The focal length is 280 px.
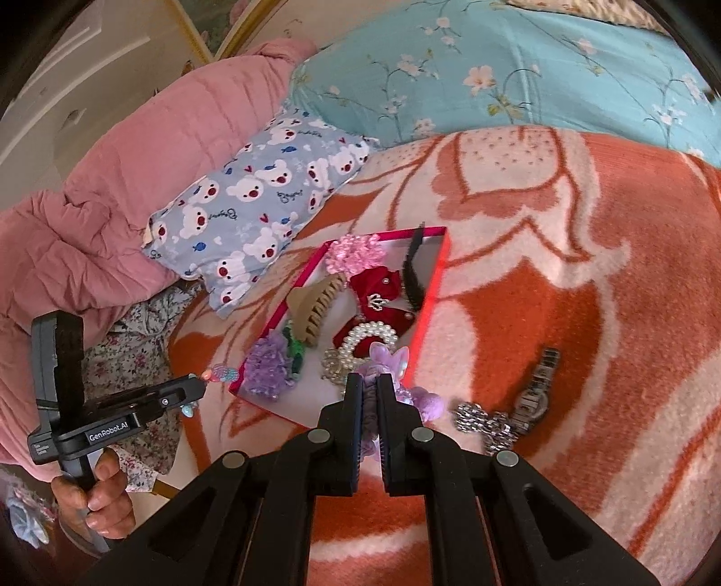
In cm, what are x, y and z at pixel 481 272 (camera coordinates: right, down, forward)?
(13.5, -4.3, 30.5)

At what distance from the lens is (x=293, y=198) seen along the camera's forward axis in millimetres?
537

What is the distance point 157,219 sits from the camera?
18.28 inches

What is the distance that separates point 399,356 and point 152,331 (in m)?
0.716

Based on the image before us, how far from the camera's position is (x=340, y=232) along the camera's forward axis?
514 mm

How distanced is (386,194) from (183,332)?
21.59 inches

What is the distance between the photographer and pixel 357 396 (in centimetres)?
10.2

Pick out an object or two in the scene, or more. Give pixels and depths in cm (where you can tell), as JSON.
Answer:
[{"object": "purple flower hair tie", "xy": [390, 360]}, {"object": "pink duvet", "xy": [90, 189]}, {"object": "red-rimmed tray", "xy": [434, 288], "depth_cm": 29.8}, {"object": "silver watch", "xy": [534, 394], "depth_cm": 19.5}, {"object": "chain bracelet", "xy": [485, 419]}]

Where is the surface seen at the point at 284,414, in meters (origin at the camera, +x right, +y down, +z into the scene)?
(-0.090, 0.115, 0.280)

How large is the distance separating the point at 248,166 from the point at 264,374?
457 mm

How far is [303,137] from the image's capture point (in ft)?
1.782

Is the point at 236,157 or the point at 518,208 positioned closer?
the point at 518,208

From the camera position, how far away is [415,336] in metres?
0.253

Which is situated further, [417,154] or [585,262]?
[417,154]

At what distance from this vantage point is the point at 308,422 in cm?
26.3

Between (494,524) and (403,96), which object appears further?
(403,96)

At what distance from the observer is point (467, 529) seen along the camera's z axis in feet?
0.140

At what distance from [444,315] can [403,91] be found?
1.627 feet
